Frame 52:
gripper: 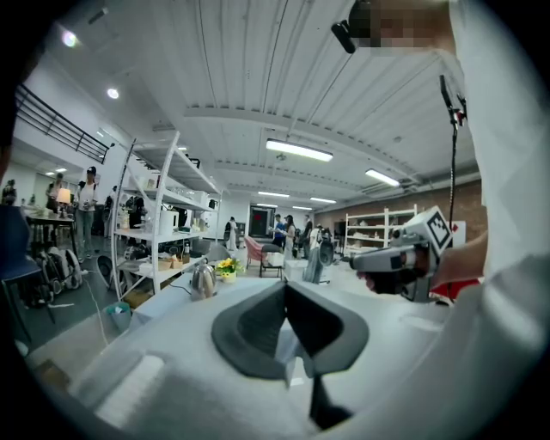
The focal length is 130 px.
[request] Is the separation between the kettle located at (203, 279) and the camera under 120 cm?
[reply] Yes
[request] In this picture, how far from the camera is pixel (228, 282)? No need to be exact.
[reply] 86 cm
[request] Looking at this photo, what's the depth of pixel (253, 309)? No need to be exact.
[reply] 7 cm
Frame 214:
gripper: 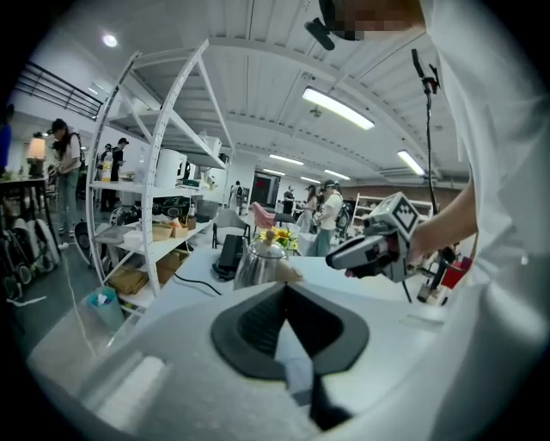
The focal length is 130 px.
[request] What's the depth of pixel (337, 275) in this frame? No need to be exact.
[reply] 59 cm
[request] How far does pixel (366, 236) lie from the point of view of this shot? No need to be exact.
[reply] 24 cm
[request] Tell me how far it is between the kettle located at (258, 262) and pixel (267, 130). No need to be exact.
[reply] 342 cm
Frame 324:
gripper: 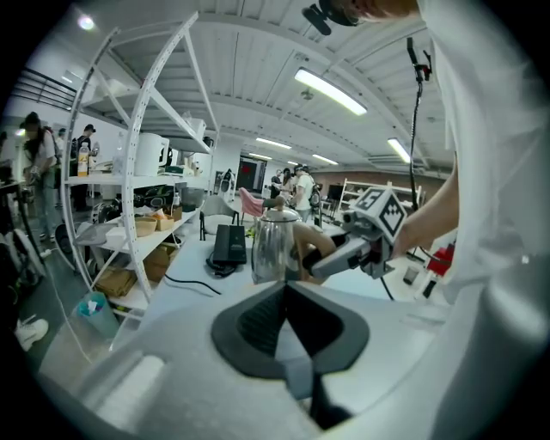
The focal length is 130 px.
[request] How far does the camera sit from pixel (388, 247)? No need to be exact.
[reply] 17 cm
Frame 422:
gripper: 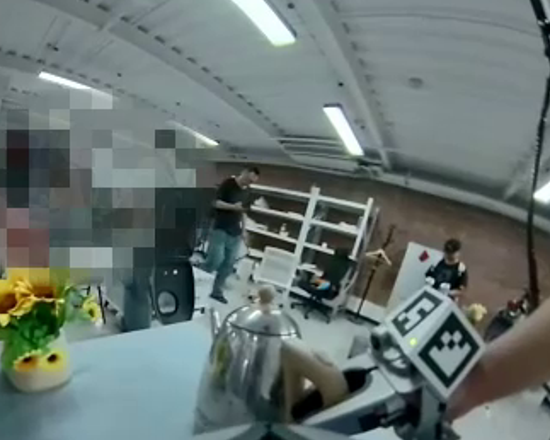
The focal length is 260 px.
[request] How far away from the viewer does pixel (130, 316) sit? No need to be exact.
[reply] 162 cm
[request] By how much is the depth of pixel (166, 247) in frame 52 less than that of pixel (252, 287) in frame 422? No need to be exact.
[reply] 253 cm
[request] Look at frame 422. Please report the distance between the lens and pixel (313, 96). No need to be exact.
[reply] 336 cm
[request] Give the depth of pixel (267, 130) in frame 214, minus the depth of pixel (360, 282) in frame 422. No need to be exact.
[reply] -136 cm
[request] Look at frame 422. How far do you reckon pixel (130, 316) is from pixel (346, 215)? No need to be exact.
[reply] 395 cm
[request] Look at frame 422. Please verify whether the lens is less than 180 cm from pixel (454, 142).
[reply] No
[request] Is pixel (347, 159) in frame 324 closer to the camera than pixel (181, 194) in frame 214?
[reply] No
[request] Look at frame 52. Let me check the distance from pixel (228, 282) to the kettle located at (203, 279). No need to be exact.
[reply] 33 cm
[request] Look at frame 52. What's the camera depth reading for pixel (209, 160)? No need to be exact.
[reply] 290 cm
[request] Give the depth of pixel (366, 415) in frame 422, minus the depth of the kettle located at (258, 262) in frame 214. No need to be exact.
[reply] -9 cm
